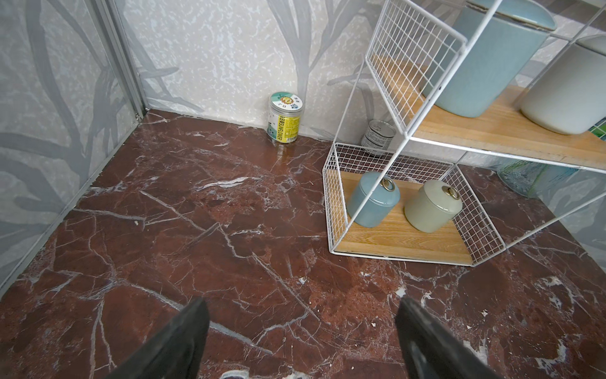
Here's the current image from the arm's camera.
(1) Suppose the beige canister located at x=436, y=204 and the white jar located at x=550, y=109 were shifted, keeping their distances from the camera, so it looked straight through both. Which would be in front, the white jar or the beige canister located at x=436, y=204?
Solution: the white jar
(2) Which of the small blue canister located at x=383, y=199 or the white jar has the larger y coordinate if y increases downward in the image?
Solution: the small blue canister
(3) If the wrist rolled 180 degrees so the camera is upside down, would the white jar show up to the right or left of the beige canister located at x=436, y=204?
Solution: left
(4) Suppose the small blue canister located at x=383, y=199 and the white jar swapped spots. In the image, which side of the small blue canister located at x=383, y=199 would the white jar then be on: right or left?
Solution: left
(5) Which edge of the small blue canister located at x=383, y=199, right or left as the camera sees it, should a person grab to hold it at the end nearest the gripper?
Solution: left
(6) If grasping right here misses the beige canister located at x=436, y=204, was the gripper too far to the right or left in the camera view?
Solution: left
